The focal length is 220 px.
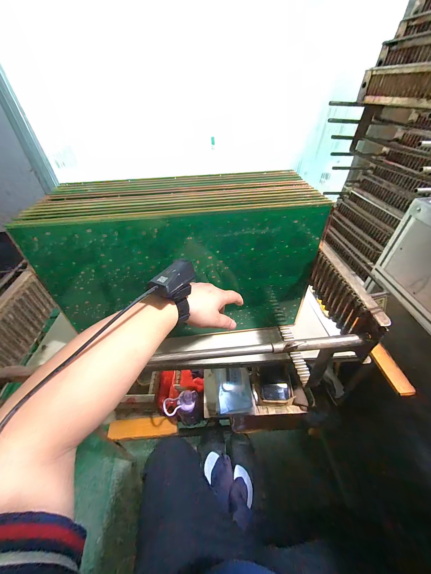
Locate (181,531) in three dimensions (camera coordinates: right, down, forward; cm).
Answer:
(-7.7, 54.4, 49.4)

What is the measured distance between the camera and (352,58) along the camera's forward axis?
3.916 feet

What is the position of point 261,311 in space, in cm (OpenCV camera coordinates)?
(10.5, 5.4, 49.9)

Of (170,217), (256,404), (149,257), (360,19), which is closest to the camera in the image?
(170,217)

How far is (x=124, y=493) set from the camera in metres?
0.94

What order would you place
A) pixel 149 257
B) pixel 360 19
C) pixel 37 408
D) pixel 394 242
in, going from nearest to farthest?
pixel 37 408
pixel 149 257
pixel 394 242
pixel 360 19

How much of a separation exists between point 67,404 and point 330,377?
65.0 cm

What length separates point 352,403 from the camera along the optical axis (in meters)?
0.70

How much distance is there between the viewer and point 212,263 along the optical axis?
0.40 metres

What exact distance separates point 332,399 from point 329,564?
0.33 meters

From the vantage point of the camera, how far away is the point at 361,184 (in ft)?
2.89

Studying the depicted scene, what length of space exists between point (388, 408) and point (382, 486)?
20.5cm

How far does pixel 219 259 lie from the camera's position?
1.289ft

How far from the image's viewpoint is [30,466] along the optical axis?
0.555 ft

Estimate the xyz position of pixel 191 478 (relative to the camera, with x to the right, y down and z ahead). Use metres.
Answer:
(-0.063, 0.498, 0.574)

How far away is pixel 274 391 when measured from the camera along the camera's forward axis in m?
0.65

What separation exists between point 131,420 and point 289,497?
762 millimetres

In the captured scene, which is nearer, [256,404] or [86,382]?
[86,382]

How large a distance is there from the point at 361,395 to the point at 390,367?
29.8 cm

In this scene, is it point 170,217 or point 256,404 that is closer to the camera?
point 170,217

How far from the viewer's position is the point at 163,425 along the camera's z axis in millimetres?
838

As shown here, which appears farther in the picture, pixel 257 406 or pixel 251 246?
pixel 257 406

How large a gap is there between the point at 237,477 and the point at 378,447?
0.58 meters
